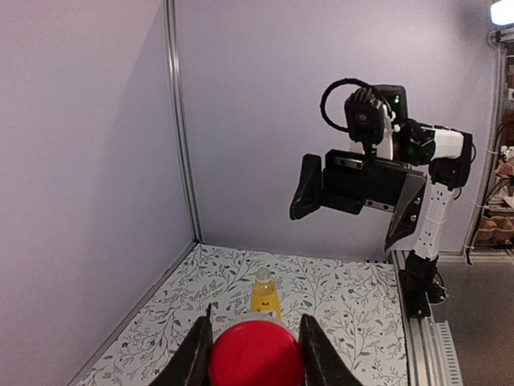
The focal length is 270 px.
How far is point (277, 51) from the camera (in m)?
0.738
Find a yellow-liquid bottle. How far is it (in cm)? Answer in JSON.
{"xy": [265, 297], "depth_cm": 51.0}
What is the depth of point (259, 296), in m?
0.512
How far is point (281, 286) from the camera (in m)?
0.769
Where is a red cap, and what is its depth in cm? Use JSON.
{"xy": [255, 353], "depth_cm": 7.6}
